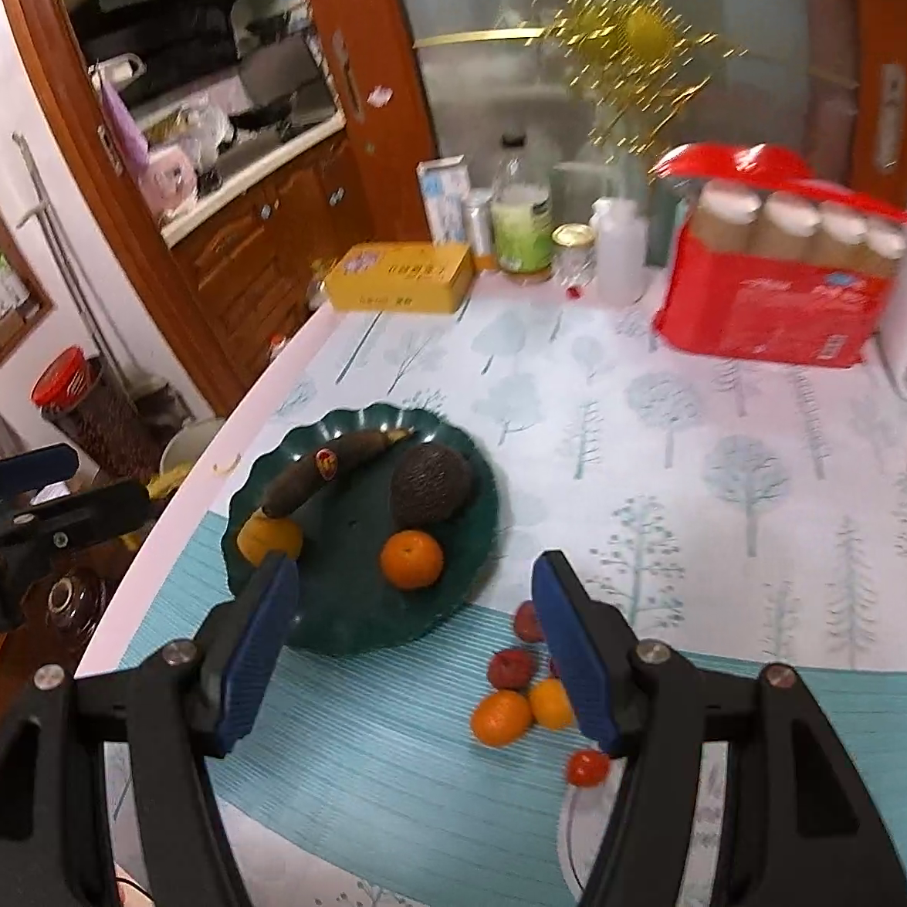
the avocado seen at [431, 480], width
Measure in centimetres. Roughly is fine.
6 cm
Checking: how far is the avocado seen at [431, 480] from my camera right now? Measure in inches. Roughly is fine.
14 in
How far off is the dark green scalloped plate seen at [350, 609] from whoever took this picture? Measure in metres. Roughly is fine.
0.35 m
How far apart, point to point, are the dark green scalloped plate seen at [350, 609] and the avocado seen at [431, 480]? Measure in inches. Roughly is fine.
5 in
